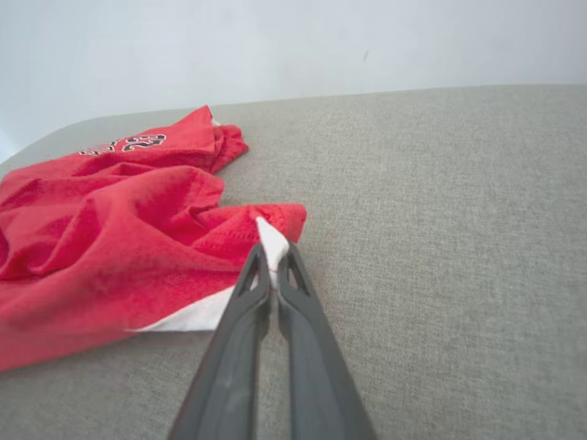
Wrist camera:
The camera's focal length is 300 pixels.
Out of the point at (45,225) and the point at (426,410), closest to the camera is the point at (426,410).
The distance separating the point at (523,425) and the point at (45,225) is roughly 219 millimeters.
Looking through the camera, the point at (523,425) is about 99 millimeters away.
